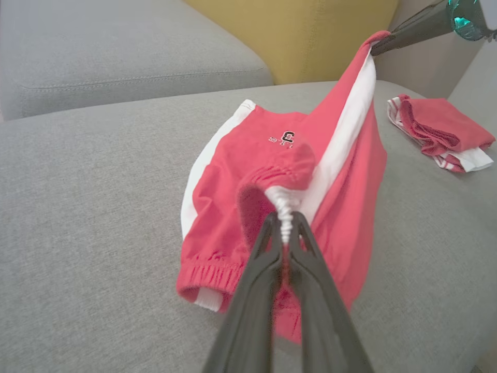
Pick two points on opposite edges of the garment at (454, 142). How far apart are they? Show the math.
True span ≈ 19.3 cm
Edge pixels: (395, 97), (487, 167)
Span in the image = √((487 − 395)² + (167 − 97)²) = 116 px
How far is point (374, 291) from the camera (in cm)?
22.5
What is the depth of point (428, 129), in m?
0.395
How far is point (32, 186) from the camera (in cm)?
21.7
